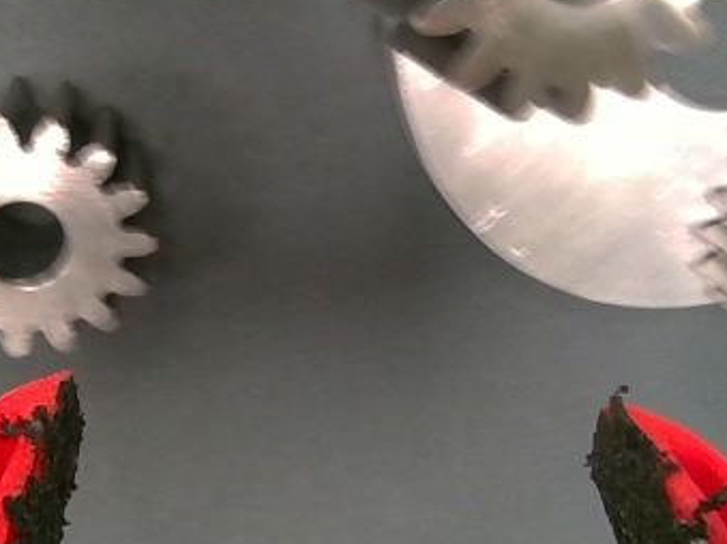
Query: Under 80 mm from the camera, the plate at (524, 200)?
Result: nope
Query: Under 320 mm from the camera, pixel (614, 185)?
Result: yep
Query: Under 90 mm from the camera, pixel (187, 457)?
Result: nope
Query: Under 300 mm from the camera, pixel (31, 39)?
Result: yep
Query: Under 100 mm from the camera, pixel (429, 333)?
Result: nope
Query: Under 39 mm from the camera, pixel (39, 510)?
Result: nope
